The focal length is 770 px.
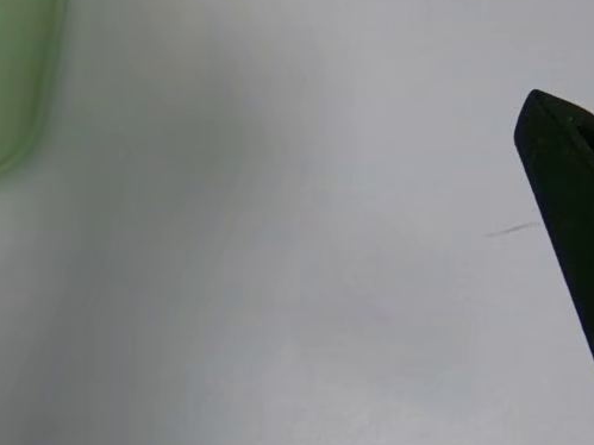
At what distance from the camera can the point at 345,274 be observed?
32.4 cm

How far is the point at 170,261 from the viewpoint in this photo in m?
0.320

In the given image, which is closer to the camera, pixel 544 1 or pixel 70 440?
pixel 70 440

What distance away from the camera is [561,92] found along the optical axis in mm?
335

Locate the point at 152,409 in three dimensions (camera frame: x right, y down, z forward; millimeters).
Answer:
(-59, 76, 315)

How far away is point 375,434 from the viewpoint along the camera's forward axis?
1.051 ft

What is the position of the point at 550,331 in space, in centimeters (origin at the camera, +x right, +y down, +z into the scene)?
(9.6, 4.1, 32.8)

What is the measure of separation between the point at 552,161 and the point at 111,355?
0.778 ft

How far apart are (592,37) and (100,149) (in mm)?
209

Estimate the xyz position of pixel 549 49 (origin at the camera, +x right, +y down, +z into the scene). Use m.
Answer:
(0.102, -0.072, 0.336)

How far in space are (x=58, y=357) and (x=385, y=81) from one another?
178mm

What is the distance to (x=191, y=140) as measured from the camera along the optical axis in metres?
0.324

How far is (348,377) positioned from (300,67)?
0.128m

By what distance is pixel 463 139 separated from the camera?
1.086 ft

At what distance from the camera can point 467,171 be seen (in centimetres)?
33.0

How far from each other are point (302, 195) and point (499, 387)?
10.5 centimetres

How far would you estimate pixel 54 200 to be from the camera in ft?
1.046

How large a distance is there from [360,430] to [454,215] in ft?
0.305

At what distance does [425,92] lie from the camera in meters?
0.332
